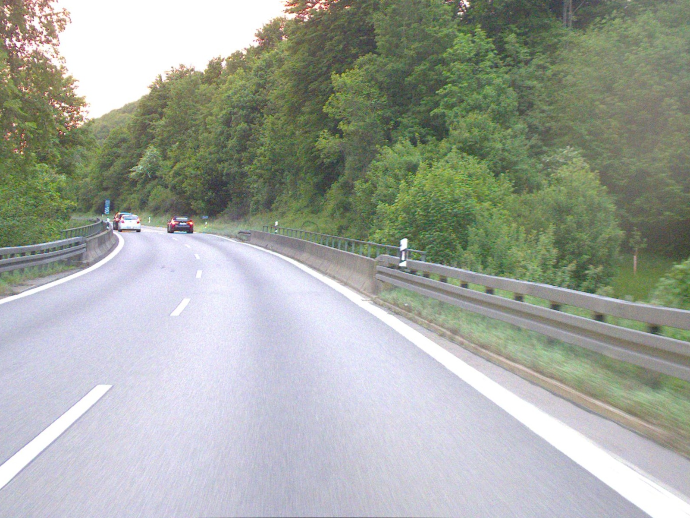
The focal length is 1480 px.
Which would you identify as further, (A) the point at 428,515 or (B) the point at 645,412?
(B) the point at 645,412

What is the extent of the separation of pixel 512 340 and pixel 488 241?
4664 cm

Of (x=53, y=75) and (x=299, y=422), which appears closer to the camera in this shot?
(x=299, y=422)

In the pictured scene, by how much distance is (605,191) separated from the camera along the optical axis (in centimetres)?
7200

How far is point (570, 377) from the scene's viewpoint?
1476 centimetres

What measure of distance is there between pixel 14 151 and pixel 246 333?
1498 inches

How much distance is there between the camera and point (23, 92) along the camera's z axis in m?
51.2

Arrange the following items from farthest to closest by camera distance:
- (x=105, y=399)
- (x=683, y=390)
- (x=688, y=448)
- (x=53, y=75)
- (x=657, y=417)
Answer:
(x=53, y=75) → (x=105, y=399) → (x=683, y=390) → (x=657, y=417) → (x=688, y=448)

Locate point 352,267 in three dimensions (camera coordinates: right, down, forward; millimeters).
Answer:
(242, 266, 44195)

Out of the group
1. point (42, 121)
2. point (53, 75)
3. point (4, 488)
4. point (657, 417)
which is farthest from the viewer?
point (53, 75)

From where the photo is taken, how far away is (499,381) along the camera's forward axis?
1581 centimetres

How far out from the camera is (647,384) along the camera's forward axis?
13542mm

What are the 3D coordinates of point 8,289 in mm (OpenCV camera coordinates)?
(-7880, 698, 34482)

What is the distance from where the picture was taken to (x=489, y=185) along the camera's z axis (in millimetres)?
68496

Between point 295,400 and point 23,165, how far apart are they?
150 ft

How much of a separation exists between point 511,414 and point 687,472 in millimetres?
3063

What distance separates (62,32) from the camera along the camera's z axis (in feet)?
197

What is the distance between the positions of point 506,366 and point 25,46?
4644 cm

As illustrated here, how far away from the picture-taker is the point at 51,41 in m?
59.8

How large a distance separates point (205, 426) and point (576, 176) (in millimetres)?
62633

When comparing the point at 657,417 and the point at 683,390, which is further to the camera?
the point at 683,390

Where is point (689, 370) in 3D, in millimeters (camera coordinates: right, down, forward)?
(2710, 869, 11669)

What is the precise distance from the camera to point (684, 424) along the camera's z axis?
11044 mm
